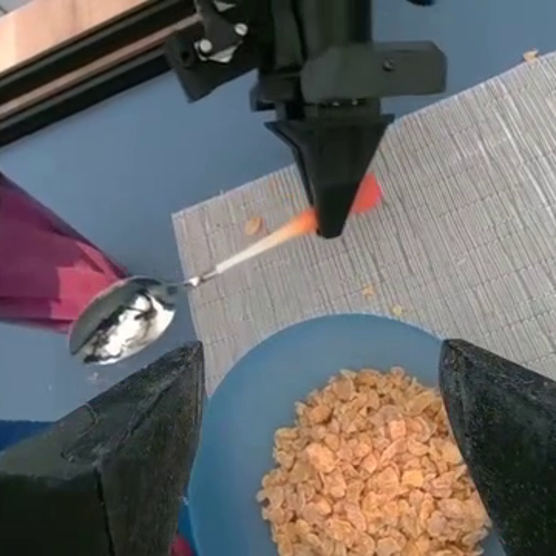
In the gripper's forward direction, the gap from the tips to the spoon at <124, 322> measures 6 in.
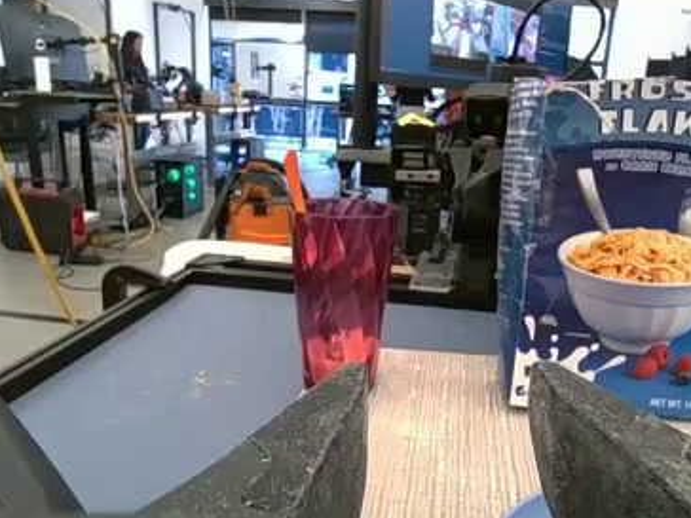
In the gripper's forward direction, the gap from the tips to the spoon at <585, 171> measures 15 in.
